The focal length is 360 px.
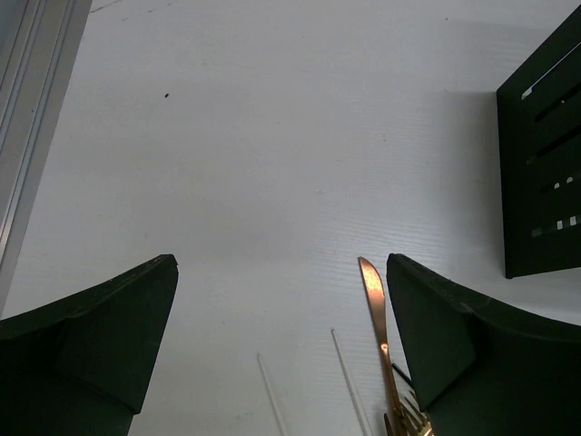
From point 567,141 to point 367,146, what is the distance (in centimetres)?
15.1

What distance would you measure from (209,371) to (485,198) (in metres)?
0.283

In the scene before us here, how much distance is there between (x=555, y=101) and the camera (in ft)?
0.876

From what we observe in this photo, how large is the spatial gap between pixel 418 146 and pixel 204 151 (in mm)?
199

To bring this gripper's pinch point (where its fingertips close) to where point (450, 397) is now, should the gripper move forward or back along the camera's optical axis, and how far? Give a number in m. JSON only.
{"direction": "back", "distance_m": 0.062}

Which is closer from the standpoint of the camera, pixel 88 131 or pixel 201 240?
pixel 201 240

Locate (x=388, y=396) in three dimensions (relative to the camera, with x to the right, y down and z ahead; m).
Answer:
(0.075, 0.137, 0.278)

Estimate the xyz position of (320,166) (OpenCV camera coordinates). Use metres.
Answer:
(0.025, -0.051, 0.325)

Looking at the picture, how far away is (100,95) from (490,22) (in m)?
0.405

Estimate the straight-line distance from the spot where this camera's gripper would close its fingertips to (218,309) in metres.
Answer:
0.161

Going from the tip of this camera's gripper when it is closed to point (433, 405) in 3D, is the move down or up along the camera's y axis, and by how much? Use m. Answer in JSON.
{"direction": "down", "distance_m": 0.035}

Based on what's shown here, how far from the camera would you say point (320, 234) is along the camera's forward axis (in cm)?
30.9

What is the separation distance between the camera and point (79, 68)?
34.0 centimetres

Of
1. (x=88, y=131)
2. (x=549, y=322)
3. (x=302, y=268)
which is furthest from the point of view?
(x=88, y=131)

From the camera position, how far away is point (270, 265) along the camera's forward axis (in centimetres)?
30.1

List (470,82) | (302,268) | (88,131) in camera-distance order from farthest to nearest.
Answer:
(470,82) → (88,131) → (302,268)

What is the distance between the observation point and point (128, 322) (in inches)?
4.15

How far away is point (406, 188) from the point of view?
0.323 m

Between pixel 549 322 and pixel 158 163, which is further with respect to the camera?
pixel 158 163

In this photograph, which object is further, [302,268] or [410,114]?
[410,114]

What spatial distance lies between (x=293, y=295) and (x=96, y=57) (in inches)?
11.74

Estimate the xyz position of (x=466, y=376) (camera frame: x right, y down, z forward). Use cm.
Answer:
(3.9, 3.5, 8.0)

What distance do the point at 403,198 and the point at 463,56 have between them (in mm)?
171

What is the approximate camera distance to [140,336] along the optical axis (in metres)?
0.113

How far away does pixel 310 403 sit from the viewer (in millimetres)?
275

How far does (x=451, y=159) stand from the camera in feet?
1.088

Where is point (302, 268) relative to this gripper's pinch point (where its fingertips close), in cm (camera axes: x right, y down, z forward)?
(1.4, 2.2, 15.2)
